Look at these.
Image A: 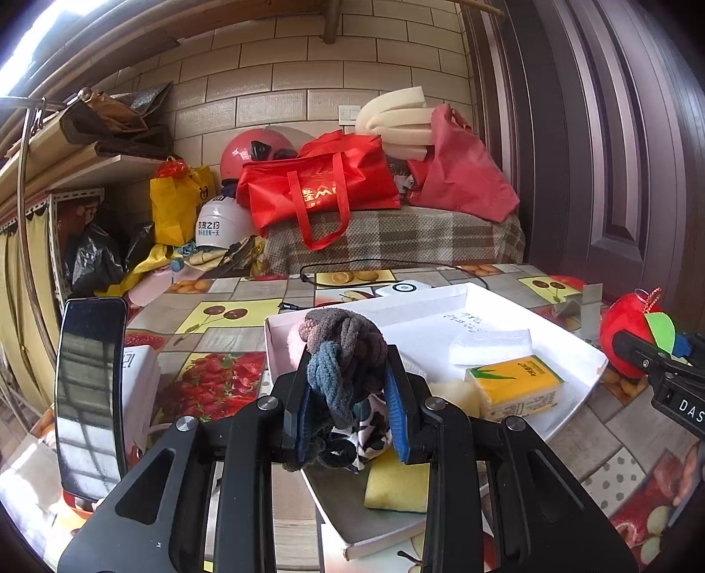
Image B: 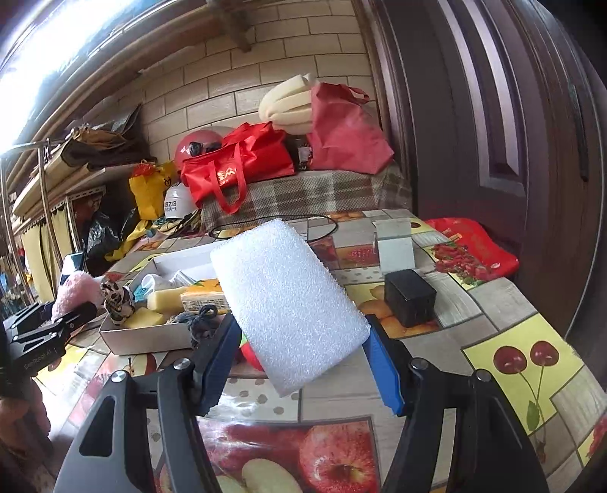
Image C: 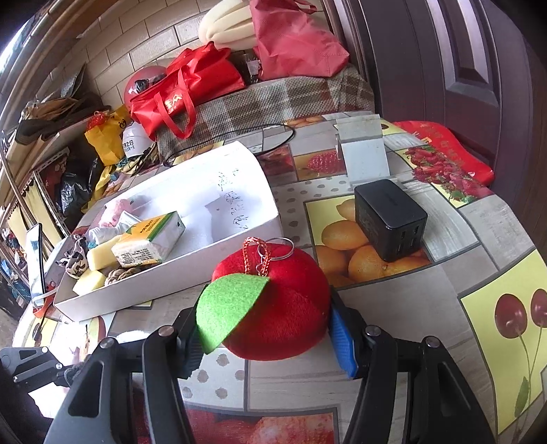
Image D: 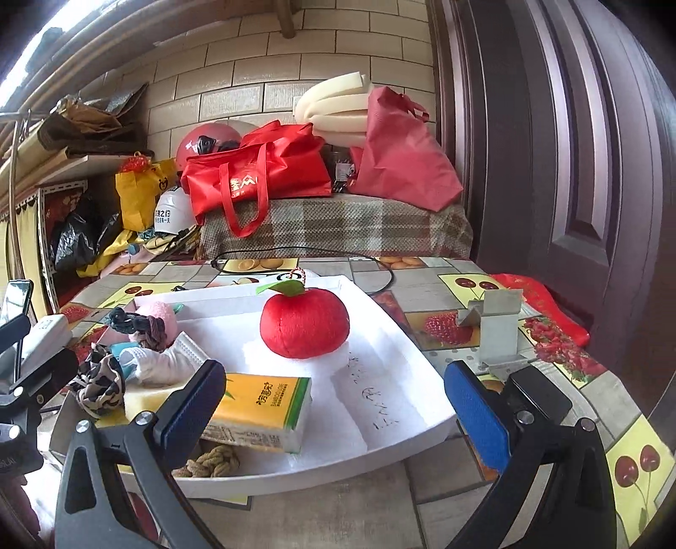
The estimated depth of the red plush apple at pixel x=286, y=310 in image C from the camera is 3in.
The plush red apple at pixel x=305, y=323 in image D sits 7in from the camera.
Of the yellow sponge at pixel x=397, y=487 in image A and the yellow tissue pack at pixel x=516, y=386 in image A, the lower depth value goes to the yellow sponge.
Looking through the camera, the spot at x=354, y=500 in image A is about 5in away.
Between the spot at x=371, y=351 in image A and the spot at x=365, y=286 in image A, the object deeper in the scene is the spot at x=365, y=286 in image A.
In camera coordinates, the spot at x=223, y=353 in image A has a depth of 12in.
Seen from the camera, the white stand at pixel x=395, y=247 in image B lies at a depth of 13in.
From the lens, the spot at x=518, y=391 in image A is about 6in away.
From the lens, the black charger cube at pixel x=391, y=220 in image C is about 5in away.
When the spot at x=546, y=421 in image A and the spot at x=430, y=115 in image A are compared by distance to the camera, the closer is the spot at x=546, y=421 in image A.
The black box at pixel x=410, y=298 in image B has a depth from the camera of 9in.
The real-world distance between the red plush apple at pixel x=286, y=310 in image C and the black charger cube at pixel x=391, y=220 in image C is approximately 4in.
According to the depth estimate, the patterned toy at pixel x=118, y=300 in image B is 9in from the camera.
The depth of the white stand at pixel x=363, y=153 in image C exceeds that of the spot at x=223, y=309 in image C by 6in.
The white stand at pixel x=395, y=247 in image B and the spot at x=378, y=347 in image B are 11in apart.
